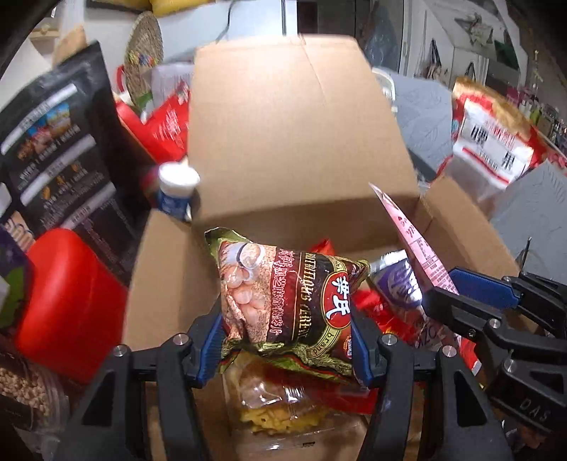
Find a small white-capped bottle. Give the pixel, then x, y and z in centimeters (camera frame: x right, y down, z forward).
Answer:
(177,188), at (-8.0, -3.9, 14.9)

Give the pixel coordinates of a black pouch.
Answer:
(53, 142)

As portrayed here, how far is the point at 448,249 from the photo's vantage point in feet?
0.548

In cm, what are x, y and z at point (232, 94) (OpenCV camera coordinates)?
(-5.2, -15.1, 18.5)

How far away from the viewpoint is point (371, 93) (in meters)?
0.199

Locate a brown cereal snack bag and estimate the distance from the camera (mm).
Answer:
(284, 301), 91 mm

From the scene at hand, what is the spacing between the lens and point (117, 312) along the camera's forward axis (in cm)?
11.2

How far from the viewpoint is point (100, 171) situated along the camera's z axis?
0.128 meters

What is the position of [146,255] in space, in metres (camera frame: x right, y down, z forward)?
(-0.087, 0.010, 0.121)

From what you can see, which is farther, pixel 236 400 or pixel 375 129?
pixel 375 129

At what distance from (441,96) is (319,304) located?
0.688 meters

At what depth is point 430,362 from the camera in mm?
61

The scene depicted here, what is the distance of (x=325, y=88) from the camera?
19.5cm

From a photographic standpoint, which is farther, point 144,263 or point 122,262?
point 122,262

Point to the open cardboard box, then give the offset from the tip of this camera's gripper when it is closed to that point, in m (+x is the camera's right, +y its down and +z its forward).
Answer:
[294,117], offset (0.012, -0.154, 0.058)

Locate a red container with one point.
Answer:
[71,301]

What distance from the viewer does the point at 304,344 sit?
0.087 m

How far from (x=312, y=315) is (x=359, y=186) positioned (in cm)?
14.4

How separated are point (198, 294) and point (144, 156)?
133 millimetres

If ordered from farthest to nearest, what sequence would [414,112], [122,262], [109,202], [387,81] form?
[414,112], [387,81], [122,262], [109,202]

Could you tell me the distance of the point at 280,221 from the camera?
0.193 meters

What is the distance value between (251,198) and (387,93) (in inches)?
15.69
